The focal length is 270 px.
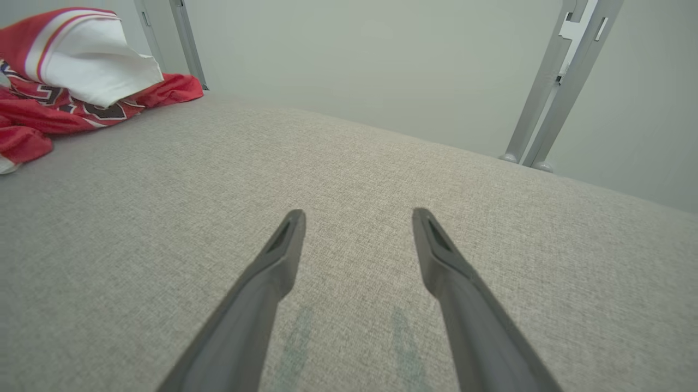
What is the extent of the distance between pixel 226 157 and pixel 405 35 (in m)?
0.48

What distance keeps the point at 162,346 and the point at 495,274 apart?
0.18 meters

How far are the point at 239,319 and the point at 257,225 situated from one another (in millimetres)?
130

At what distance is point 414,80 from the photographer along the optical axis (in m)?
0.59

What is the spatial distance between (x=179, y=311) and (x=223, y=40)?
0.88 m

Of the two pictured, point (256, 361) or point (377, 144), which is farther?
point (377, 144)

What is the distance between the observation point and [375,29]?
57.2 centimetres

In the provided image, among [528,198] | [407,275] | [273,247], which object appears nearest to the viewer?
[273,247]

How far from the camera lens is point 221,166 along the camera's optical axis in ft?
0.82

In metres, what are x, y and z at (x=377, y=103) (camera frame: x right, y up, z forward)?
(0.071, 0.227, 0.659)

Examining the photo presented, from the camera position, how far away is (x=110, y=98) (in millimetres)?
303

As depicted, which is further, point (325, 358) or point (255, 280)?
point (325, 358)

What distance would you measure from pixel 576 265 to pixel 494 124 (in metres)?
0.47

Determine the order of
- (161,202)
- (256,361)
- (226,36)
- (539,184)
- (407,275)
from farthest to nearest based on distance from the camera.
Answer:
(226,36), (539,184), (161,202), (407,275), (256,361)

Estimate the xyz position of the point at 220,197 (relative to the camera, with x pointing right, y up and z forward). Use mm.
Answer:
(-102, -2, 213)

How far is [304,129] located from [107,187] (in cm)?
20.1

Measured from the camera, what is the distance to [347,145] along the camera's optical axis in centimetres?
29.7

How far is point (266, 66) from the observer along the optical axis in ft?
2.50

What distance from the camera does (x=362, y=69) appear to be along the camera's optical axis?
633mm

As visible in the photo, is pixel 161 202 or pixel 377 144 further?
pixel 377 144

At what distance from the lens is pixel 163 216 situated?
195 millimetres

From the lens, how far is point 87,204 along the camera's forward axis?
20.7 cm

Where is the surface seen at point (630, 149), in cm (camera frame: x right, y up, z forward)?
(51.2, 8.4, 46.8)
